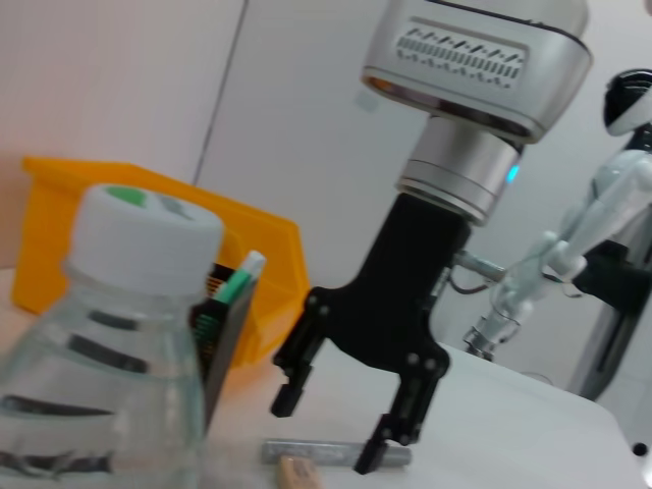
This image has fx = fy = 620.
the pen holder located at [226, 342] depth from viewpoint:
14 in
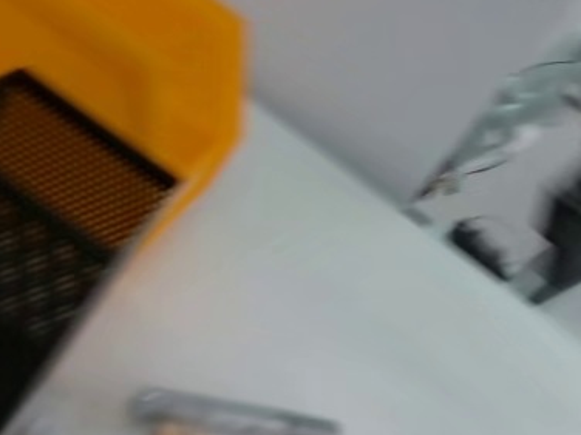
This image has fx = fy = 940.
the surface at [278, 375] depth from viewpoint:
19 in
